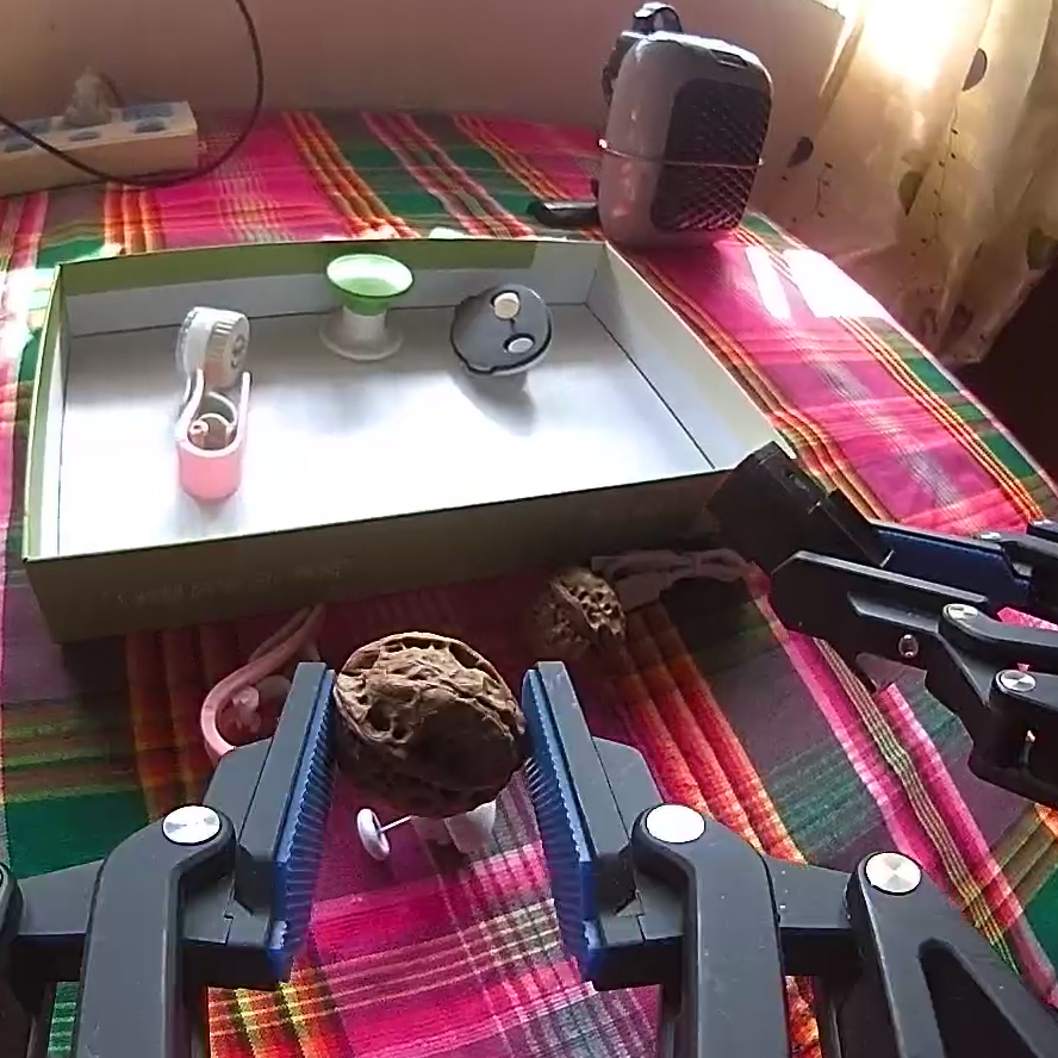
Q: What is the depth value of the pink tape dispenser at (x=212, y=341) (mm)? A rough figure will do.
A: 238 mm
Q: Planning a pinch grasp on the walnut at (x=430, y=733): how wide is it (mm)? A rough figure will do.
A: 28 mm
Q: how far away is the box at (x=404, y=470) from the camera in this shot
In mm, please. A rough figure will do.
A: 244 mm
